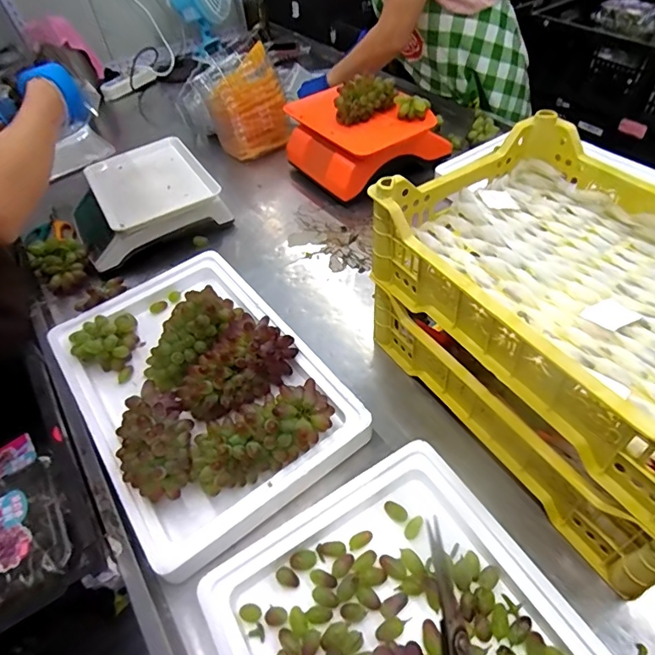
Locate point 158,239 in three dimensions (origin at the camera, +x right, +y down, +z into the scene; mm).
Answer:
(-321, -168, 894)

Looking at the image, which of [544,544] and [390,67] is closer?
[544,544]

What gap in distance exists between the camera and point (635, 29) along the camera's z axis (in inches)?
55.23

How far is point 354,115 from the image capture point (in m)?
0.938

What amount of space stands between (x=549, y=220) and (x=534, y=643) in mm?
485

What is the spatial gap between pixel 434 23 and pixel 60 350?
1.013 meters

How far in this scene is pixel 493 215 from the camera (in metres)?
0.614

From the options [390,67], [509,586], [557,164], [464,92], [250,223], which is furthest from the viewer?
[390,67]

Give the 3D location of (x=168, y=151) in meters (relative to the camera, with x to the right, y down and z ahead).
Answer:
(-0.335, -0.373, 0.995)

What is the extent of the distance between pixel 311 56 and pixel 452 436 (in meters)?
1.373

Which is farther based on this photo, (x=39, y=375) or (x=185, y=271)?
(x=185, y=271)

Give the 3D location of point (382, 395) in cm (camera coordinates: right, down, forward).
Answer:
(8.0, 9.8, 67.9)

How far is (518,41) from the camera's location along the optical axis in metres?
1.097

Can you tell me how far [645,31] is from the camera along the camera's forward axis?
1.383 m

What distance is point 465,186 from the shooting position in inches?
25.06

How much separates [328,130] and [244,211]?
0.789 ft

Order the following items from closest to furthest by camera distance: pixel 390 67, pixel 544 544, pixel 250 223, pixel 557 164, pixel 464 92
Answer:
pixel 544 544
pixel 557 164
pixel 250 223
pixel 464 92
pixel 390 67

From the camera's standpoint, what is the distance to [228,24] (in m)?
1.502

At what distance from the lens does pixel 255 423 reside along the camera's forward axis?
0.547m

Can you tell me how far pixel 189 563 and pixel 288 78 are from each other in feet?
4.004

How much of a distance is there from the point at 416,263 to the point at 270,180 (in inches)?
24.40

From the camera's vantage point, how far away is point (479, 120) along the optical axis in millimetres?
1098

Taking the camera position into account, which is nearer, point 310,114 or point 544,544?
point 544,544
